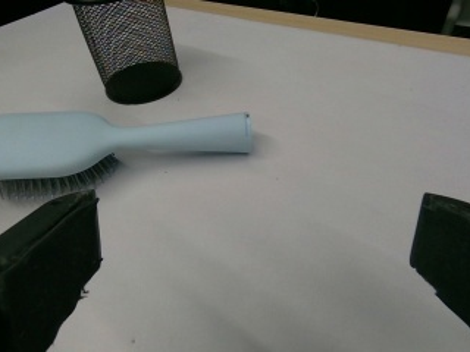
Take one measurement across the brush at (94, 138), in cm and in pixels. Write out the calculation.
Real size ~ 5.5 cm
Edge pixels: (93, 113), (97, 184)
Apparent size = sqrt((97 - 93)**2 + (184 - 113)**2) = 71 px
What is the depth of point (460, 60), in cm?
31.2
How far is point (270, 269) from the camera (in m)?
0.181
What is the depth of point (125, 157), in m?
0.265
